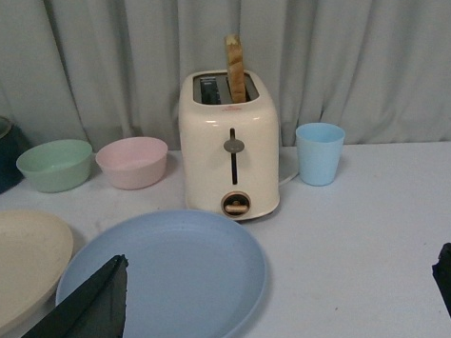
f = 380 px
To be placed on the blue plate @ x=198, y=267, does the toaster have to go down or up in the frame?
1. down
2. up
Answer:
1
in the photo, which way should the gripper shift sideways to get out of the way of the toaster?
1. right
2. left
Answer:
1
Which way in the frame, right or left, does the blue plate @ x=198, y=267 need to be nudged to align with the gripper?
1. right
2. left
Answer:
1
